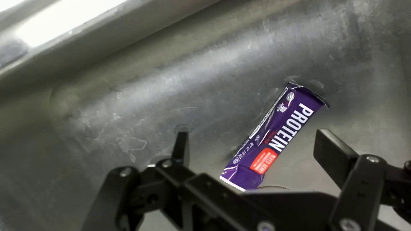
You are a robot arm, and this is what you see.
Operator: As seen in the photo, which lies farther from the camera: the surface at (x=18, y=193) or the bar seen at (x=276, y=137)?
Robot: The bar seen at (x=276, y=137)
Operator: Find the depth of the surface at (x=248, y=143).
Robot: Roughly 27.1 centimetres
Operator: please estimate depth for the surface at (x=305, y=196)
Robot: Roughly 9.2 centimetres
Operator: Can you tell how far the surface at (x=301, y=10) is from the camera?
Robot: Roughly 22.8 centimetres
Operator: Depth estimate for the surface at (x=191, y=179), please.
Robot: Roughly 9.5 centimetres
